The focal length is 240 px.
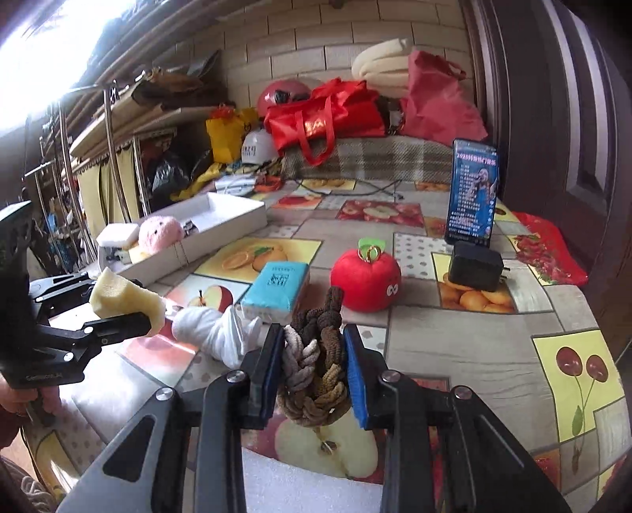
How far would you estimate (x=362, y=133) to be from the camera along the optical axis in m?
0.69

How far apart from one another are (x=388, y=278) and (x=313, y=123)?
67.8 centimetres

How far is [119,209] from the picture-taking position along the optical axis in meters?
1.08

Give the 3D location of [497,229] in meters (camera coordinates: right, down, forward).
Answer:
(0.338, -0.070, 0.348)

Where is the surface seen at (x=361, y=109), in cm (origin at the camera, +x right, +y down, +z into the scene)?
(15.1, -50.0, 64.1)

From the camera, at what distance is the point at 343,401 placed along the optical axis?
9.8 centimetres

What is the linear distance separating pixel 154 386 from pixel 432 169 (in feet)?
2.61

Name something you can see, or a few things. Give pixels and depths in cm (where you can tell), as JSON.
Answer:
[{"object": "black charger", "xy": [474, 268], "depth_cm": 23.2}, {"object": "phone", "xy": [472, 193], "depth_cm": 28.2}, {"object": "braided brown rope knot", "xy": [316, 363]}]

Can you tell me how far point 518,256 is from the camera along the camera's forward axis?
27.4 centimetres

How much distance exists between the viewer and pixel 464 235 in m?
0.30

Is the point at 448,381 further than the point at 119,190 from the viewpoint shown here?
No

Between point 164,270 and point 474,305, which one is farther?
point 164,270

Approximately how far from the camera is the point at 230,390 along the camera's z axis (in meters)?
0.07

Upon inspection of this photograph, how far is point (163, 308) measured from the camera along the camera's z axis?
15.9cm

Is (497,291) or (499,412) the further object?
(497,291)

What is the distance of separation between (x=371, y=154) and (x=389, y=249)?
503 millimetres

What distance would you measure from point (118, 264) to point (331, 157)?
0.69 meters

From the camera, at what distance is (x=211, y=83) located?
0.90 m
